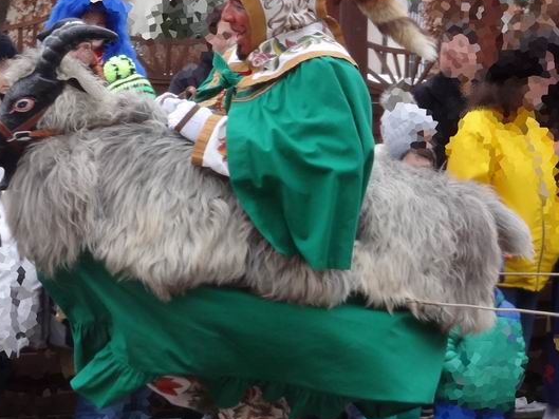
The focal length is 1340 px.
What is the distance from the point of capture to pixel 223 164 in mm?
3781

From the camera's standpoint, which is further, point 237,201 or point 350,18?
point 350,18

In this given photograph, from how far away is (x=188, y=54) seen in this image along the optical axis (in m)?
7.00

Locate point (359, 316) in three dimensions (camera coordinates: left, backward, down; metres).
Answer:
(-0.23, -3.91, 0.31)

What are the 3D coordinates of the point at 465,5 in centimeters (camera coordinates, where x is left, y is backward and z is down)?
(-107, -768, -117)

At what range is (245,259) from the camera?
380 cm

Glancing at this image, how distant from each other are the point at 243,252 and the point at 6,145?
2.58ft

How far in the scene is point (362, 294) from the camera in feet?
12.9

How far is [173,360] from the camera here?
389 centimetres

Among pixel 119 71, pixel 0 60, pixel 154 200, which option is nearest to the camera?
pixel 154 200

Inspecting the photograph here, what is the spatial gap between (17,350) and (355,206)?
2201mm

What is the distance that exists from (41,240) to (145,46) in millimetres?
3266

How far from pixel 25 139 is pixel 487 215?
1443 millimetres

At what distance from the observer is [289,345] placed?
12.7ft

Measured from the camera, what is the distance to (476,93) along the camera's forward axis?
6.40m

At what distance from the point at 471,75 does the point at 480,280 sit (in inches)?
104

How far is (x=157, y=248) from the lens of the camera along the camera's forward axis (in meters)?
3.75

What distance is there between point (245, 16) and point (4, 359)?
2.24m

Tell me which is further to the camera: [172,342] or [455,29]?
[455,29]

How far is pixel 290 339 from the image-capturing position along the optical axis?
12.6 feet

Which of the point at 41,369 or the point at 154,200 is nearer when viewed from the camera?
the point at 154,200

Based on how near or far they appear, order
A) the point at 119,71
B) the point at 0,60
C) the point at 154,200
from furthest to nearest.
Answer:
the point at 0,60 > the point at 119,71 > the point at 154,200

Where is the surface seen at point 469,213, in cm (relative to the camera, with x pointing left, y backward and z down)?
(-59, -416, 1)
